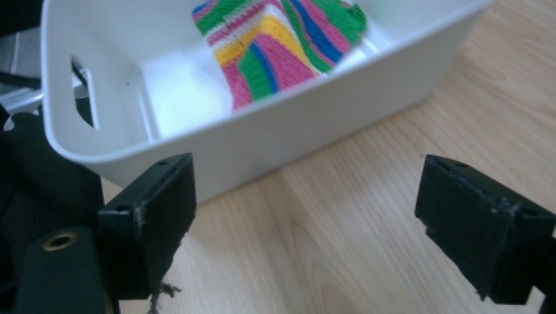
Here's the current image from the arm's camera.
| pixel column 365, row 198 camera range | 20.9 centimetres. |
| pixel column 388, row 71 camera range | 17.0 centimetres. |
| pixel column 501, row 230 camera range | 6.3 centimetres. |
| pixel column 278, row 195 camera range | 21.6 centimetres. |
| pixel column 152, row 41 camera range | 28.5 centimetres. |
| pixel column 110, row 127 camera range | 21.8 centimetres. |
| d(pixel column 367, row 122, pixel column 388, row 71) | 5.8 centimetres. |
| pixel column 367, row 122 depth | 22.3 centimetres. |
